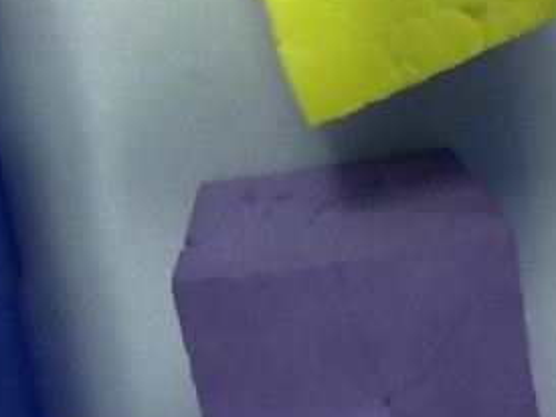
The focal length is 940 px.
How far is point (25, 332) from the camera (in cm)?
21.8
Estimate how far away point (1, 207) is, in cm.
20.8
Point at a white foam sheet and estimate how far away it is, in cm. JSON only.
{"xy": [128, 79], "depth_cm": 20.7}
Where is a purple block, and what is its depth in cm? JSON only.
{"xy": [348, 298], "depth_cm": 15.6}
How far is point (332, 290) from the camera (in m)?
0.156
